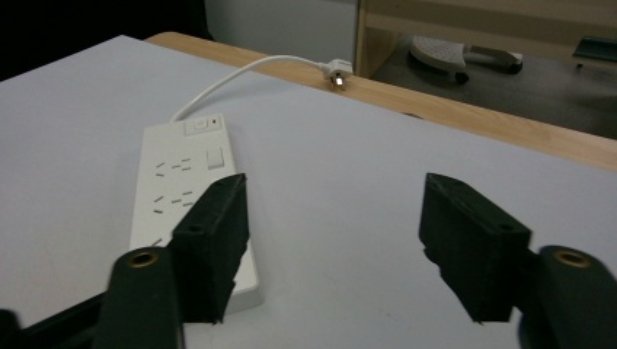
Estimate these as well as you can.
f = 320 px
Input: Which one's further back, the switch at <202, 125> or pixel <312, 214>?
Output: The switch at <202, 125>.
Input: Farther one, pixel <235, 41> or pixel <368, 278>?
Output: Pixel <235, 41>.
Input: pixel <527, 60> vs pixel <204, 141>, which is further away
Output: Pixel <527, 60>.
